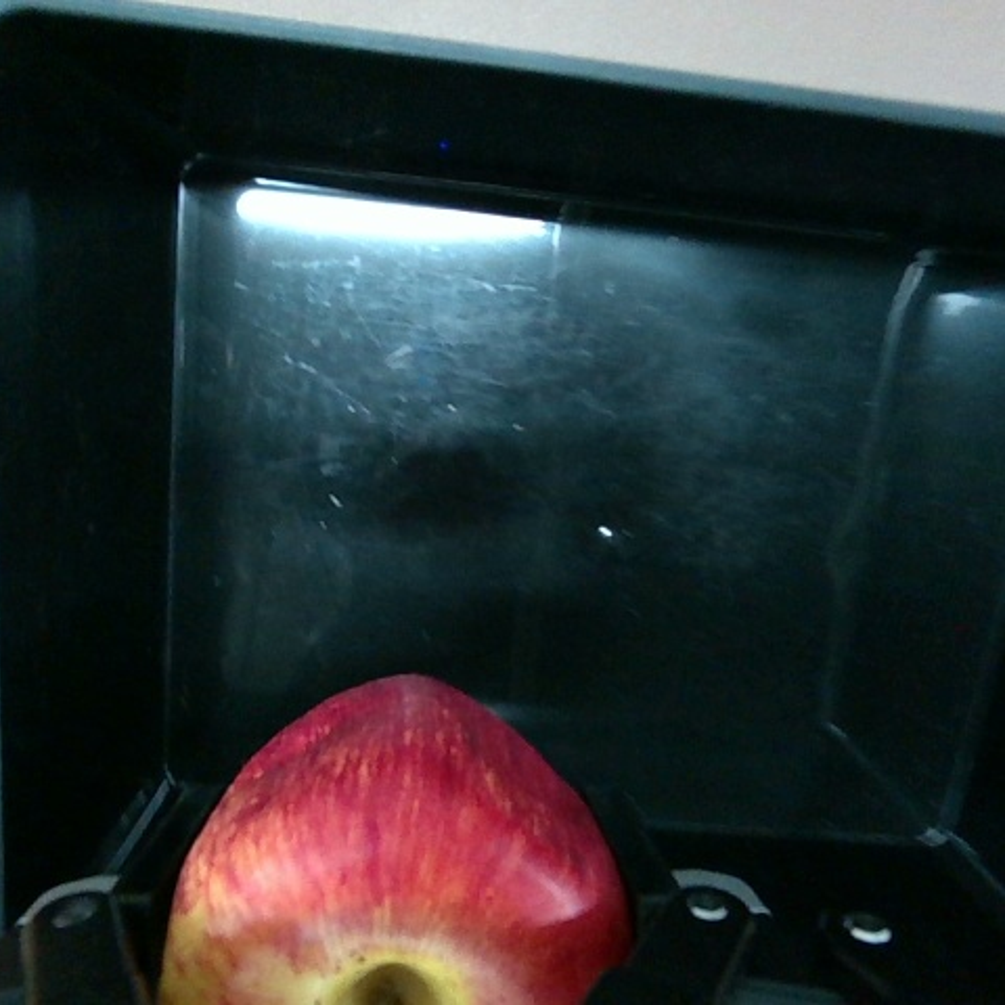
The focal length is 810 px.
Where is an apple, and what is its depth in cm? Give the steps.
Location: (394, 851)
Edges: (197, 839), (604, 839)
Size in the image = 604 − 197 = 407 px
Actual size ≈ 6.3 cm
Distance = focal length × actual size ÷ size in the image = 810 × 6.3 ÷ 407 = 12.5 cm
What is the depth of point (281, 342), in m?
0.261
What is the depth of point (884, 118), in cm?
15.6
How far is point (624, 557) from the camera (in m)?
0.282
